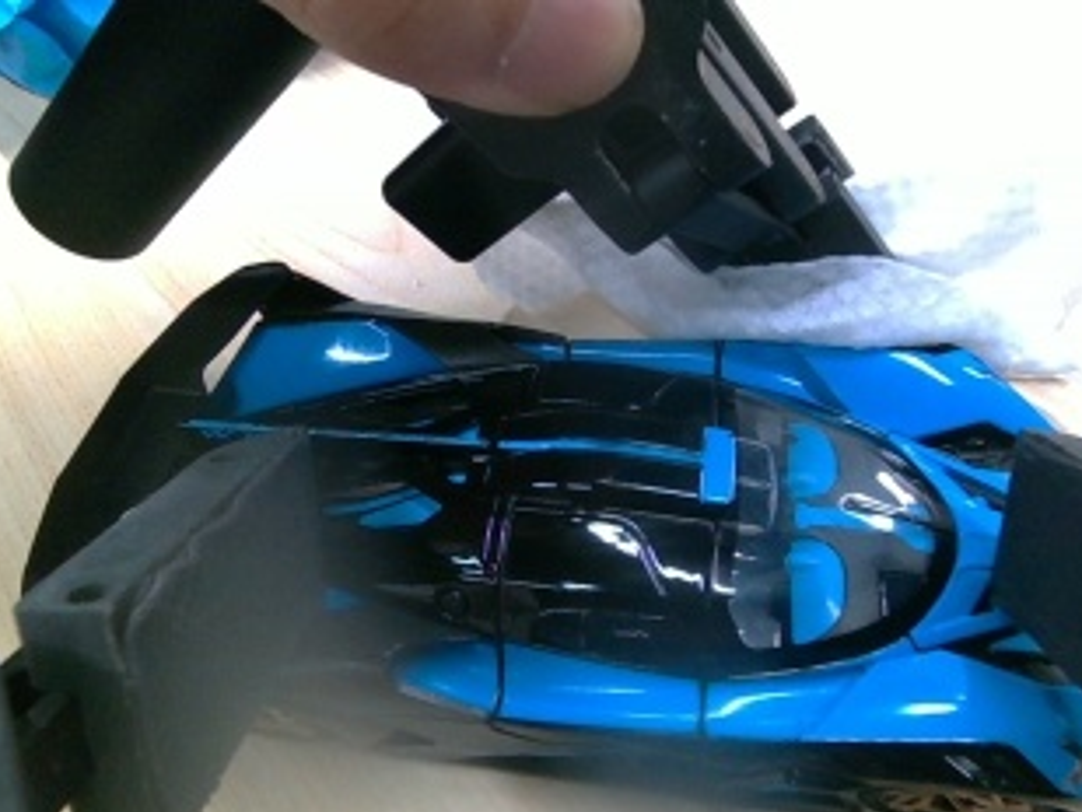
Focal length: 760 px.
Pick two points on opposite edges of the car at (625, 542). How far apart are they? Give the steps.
Real size ≈ 6.1 cm
Edges: (601, 753), (650, 340)
Apparent size = √((650 - 601)² + (753 - 340)²) = 416 px
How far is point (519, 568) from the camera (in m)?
0.094
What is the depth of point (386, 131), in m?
0.214
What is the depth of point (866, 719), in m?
0.086
